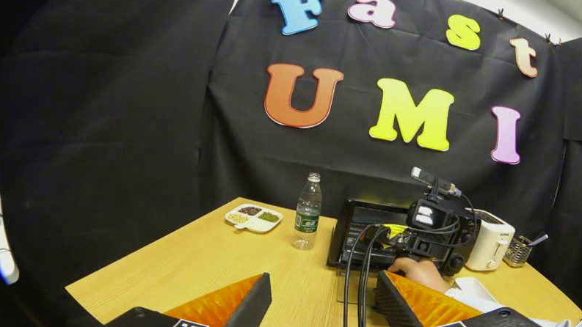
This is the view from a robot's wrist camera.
Seen from the camera, the surface at (x=375, y=53) lies at a depth of eight hundred fifty millimetres.
Measured in 3D, the distance from the surface at (x=161, y=250) to the surface at (x=482, y=196) is one thousand one hundred forty millimetres.
Of the surface at (x=482, y=196) and the surface at (x=393, y=286), the camera is closer to the surface at (x=393, y=286).
The distance separating the surface at (x=393, y=286) and the surface at (x=446, y=166) is roughly eight hundred eighty-two millimetres.
